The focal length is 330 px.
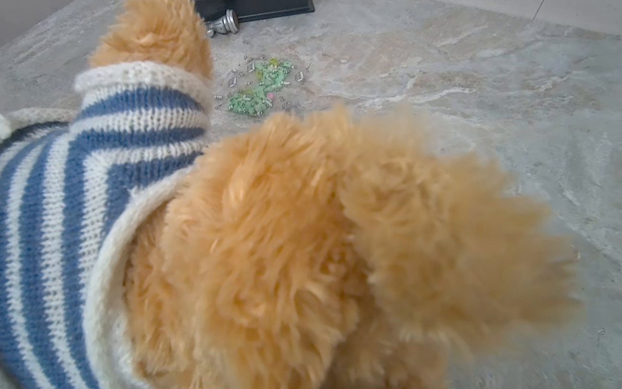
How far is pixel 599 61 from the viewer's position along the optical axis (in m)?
0.404

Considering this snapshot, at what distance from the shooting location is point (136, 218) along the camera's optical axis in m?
0.091

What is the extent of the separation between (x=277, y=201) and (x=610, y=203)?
0.344 meters

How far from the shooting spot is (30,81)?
408mm

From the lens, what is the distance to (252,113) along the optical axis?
0.362 meters

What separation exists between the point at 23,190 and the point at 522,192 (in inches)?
13.79

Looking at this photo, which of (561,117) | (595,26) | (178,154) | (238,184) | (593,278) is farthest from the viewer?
(595,26)

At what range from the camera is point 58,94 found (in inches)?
15.43

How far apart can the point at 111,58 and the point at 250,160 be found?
6.7 cm

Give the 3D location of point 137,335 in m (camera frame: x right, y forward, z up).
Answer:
(-0.050, 0.089, -0.038)

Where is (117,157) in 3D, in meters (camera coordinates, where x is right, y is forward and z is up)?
(-0.061, 0.095, 0.011)

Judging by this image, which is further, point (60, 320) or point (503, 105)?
point (503, 105)

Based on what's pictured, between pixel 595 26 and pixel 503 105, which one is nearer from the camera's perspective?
pixel 503 105

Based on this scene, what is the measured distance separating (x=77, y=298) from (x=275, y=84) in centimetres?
33.5

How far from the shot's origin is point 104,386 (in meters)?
0.088

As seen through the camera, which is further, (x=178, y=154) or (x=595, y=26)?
(x=595, y=26)

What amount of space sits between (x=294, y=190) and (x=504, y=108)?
0.366m

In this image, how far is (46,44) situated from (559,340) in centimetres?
69.3

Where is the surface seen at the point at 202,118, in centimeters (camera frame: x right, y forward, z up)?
(-4.0, 11.3, 2.6)

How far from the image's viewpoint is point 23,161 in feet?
0.316

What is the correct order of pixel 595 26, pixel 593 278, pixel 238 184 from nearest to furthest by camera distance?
pixel 238 184 < pixel 593 278 < pixel 595 26

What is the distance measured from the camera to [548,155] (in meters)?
0.335

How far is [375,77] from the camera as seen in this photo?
15.65 inches
